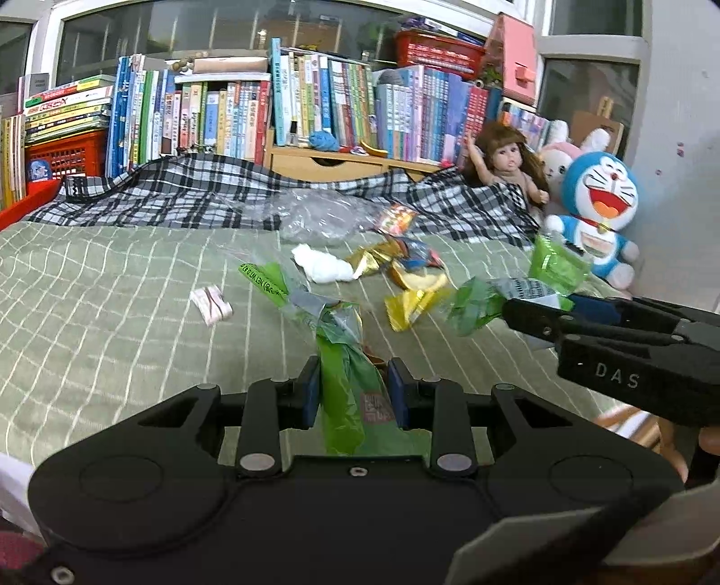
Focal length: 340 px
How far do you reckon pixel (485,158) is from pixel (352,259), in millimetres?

455 millimetres or so.

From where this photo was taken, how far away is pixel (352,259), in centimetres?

I'd estimate 37.5 centimetres.

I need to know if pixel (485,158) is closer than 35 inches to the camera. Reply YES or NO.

YES

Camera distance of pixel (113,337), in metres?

Maybe 0.223 metres.

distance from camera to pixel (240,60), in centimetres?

55.2 centimetres, roughly.

